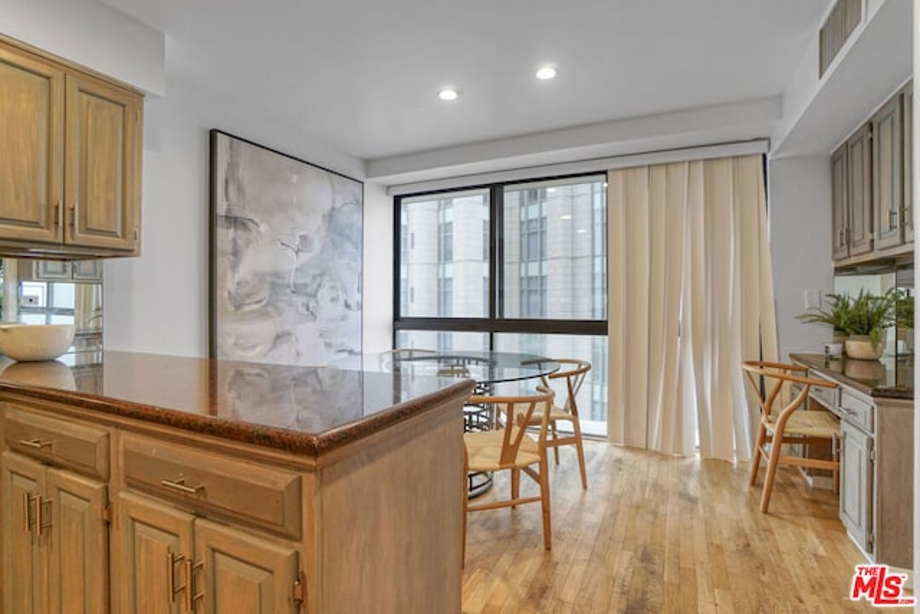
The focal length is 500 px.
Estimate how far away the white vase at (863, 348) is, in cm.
299.6
